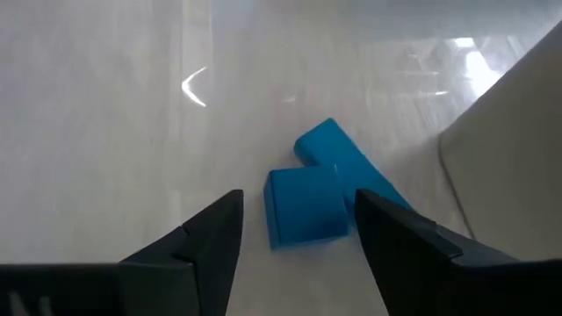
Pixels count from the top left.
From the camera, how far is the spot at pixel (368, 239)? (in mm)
97
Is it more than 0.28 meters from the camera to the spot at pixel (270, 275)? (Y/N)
N.
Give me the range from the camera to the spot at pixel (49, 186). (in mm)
128
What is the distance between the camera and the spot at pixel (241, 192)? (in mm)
105
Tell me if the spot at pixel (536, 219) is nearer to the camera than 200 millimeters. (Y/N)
Y.
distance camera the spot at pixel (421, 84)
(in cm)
18.3
